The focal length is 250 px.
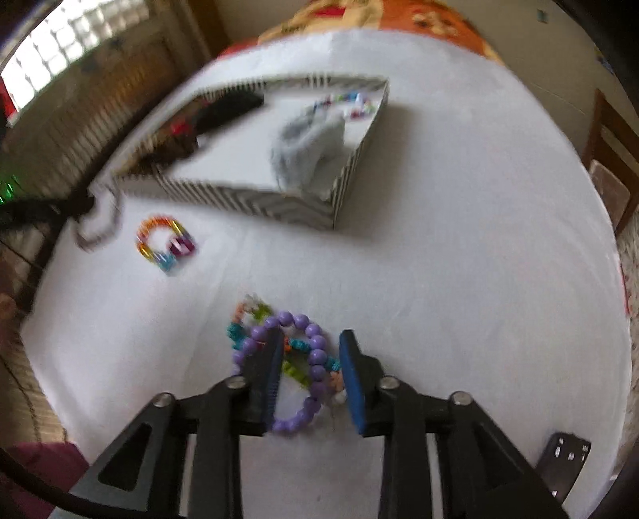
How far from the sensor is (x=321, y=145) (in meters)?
0.170

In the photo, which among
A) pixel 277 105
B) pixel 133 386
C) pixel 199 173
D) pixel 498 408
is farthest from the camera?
pixel 277 105

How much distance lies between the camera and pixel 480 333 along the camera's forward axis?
129mm

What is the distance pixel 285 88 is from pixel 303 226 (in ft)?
0.834

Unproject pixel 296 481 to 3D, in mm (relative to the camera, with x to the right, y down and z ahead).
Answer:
(-7, 129, 110)

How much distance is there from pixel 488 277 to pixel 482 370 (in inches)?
2.61

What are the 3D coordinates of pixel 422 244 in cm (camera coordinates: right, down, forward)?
(8.2, -2.1, 16.2)

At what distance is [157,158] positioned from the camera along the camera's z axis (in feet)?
0.819

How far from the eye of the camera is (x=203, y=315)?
0.554 ft

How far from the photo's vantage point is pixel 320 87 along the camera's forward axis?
0.865 ft

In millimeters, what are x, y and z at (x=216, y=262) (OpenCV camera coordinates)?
(-74, -8, 187)

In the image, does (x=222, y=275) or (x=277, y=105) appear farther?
(x=277, y=105)

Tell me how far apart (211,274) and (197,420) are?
136mm

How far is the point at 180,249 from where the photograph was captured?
0.189 metres

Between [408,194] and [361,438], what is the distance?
0.182 meters

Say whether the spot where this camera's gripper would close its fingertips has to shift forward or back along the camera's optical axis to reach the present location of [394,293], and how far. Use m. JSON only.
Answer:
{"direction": "forward", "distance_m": 0.023}

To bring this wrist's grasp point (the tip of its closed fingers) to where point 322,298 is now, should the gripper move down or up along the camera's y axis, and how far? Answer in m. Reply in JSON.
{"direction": "up", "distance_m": 0.020}

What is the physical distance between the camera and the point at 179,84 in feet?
1.723

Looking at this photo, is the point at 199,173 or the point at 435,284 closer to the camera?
the point at 435,284

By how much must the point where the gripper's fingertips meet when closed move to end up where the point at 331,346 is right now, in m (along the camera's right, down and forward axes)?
(0.013, 0.009, 0.015)

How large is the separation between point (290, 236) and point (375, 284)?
2.85 inches

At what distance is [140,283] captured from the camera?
0.195 m

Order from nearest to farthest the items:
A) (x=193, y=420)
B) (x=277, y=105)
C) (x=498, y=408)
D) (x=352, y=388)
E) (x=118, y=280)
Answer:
(x=193, y=420) → (x=352, y=388) → (x=498, y=408) → (x=118, y=280) → (x=277, y=105)

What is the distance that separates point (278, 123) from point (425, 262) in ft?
0.775

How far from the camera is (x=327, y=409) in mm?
129

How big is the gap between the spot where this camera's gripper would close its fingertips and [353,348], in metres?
0.033

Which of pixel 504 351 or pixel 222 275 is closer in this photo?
pixel 504 351
